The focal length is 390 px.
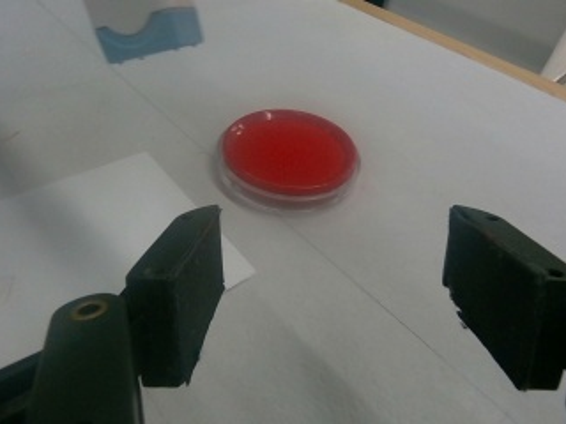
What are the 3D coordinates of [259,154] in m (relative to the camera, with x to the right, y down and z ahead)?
(-0.013, -0.031, 0.209)

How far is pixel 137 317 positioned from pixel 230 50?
305mm

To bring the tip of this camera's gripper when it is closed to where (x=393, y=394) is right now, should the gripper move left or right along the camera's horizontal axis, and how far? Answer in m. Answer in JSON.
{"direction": "right", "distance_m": 0.026}

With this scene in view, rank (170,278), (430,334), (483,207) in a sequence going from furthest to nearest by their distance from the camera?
(483,207)
(430,334)
(170,278)

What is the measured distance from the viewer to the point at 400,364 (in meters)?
0.146

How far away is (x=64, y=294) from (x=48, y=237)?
1.31 inches

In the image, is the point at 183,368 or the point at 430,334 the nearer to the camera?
the point at 183,368

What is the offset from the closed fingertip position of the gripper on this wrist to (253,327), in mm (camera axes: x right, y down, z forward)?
(-25, 39, 40)

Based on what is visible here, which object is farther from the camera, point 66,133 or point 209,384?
point 66,133

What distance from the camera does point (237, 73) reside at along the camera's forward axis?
0.989 feet

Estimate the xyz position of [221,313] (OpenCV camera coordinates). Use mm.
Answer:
(-24, 41, 155)

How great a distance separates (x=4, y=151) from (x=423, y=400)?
0.238m

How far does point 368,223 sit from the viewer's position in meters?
0.199

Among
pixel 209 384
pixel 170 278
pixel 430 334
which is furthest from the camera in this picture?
pixel 430 334

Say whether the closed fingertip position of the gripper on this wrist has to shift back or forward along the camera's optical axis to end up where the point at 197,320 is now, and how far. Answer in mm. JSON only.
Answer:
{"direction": "back", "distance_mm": 31}

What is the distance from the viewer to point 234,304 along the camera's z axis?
0.159 metres

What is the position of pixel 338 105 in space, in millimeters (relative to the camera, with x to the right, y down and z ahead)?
(42, -79, 283)

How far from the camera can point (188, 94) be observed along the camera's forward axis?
0.895 ft

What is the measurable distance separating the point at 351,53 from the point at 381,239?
0.227 m

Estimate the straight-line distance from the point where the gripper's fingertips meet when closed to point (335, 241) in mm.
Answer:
77

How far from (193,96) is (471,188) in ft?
0.634

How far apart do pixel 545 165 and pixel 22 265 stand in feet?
0.998

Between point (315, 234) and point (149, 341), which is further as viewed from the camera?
point (315, 234)

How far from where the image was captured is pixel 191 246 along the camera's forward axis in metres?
0.080

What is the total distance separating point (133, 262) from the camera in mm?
168

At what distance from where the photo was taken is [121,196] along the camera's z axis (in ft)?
0.642

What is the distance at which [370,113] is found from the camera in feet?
0.911
